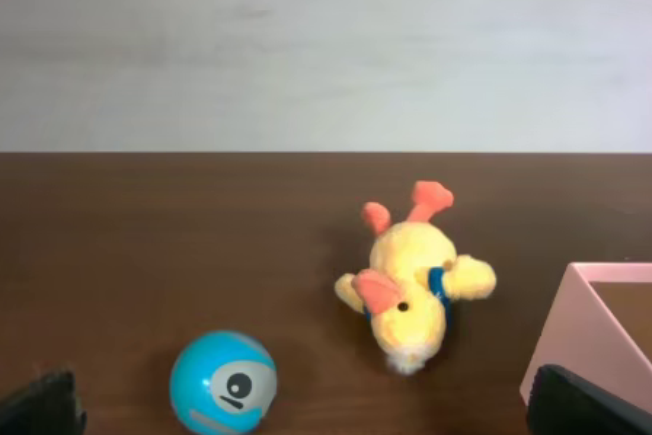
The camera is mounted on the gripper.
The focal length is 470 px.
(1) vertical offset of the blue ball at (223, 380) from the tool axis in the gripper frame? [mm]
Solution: 104 millimetres down.
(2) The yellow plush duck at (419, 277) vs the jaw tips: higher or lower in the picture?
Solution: Higher.
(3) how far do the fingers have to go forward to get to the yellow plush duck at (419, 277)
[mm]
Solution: ~208 millimetres.
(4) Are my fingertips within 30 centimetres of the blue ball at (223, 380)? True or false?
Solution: True.
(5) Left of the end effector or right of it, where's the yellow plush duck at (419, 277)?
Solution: Right.
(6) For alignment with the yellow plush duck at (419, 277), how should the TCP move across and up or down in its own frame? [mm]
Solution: 76 millimetres to the right, 103 millimetres down.
